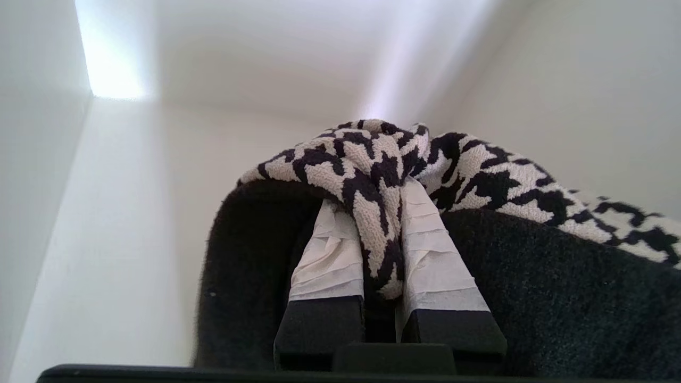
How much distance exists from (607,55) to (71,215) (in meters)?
0.83

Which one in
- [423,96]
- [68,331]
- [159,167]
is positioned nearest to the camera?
[68,331]

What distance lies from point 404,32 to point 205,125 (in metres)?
0.42

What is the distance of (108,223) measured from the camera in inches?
19.04

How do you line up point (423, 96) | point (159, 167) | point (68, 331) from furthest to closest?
point (423, 96) > point (159, 167) > point (68, 331)

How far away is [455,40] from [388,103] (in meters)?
0.19

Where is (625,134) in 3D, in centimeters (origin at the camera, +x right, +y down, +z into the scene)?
(42.8, -9.5, 51.7)

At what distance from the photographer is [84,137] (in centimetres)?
53.1

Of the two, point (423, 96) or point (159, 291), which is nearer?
point (159, 291)

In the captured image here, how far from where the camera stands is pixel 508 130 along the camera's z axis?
722 mm

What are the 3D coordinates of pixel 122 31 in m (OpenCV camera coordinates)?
(-0.324, -0.246, 0.510)

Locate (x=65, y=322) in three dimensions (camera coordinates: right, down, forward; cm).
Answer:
(-31.1, 14.1, 38.8)

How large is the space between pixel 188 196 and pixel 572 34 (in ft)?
2.35

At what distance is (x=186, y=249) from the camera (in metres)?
0.50

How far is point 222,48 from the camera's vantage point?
0.57 meters

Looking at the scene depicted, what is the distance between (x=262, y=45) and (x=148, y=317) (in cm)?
45.3

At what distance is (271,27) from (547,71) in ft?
1.68

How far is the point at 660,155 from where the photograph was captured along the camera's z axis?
1.549 ft

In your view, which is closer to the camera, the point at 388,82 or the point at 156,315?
the point at 156,315

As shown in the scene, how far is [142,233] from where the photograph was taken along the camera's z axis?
1.621 feet

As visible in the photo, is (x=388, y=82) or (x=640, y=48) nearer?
(x=640, y=48)

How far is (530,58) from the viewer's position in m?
0.69

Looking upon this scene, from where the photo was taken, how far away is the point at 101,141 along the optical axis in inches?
21.83
